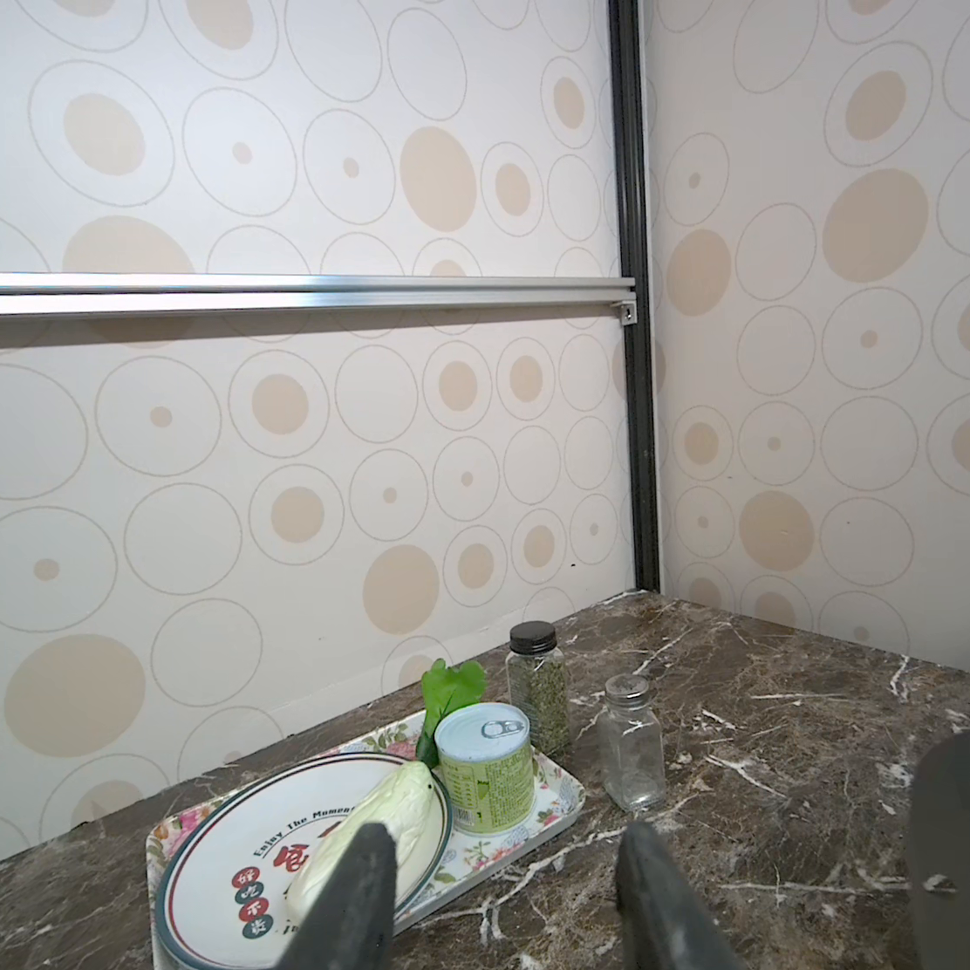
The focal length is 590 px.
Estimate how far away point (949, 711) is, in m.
0.525
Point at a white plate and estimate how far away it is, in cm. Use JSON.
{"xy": [226, 928], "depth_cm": 37.2}
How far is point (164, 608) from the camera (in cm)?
57.3
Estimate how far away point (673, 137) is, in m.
0.815
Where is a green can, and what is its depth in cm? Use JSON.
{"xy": [482, 739], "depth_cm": 45.1}
